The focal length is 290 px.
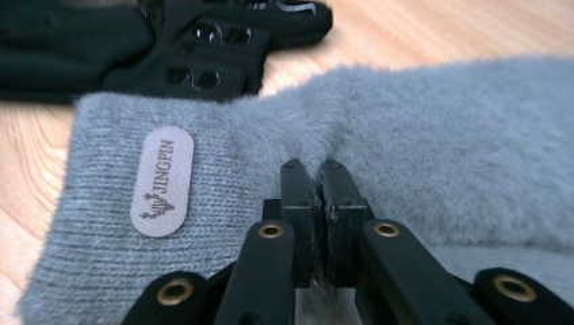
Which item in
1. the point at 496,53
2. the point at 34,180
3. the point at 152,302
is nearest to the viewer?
the point at 152,302

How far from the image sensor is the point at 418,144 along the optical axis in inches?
4.67

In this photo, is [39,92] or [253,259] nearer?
[253,259]

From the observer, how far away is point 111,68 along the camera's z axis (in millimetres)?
145

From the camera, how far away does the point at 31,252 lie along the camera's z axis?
119mm

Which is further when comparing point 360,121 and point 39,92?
point 39,92

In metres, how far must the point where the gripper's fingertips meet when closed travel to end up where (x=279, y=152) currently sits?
0.017

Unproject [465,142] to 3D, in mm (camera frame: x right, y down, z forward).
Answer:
(73, -8, 119)

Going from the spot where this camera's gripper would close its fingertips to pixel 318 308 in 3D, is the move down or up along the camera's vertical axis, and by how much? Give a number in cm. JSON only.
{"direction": "down", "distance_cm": 3.5}

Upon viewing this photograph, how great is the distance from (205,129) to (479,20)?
6.82 inches

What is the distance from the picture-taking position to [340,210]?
7.6 centimetres

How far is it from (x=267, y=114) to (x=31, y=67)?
0.407 feet

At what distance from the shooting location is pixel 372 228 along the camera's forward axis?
0.233 ft

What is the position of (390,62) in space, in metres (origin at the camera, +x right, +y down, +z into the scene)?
(0.057, -0.055, 0.159)

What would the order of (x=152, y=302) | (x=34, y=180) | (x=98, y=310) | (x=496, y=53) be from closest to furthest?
(x=152, y=302) → (x=98, y=310) → (x=34, y=180) → (x=496, y=53)

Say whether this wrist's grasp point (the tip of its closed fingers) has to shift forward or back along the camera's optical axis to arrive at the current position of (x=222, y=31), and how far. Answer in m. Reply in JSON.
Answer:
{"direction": "forward", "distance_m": 0.041}

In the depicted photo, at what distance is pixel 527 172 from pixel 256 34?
13.4 centimetres

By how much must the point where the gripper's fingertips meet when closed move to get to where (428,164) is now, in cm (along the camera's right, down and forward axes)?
(4.6, -0.8, 0.0)

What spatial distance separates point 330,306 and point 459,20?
0.179 metres

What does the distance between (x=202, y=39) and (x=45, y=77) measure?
0.079 metres

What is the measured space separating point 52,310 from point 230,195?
0.201 ft

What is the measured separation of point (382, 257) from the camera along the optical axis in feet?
0.199

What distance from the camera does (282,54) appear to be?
16.4cm

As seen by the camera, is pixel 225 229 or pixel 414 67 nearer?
pixel 225 229

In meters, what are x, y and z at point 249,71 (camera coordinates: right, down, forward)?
(-0.018, -0.046, 0.146)

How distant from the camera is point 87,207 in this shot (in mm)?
93

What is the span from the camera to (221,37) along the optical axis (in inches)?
6.00
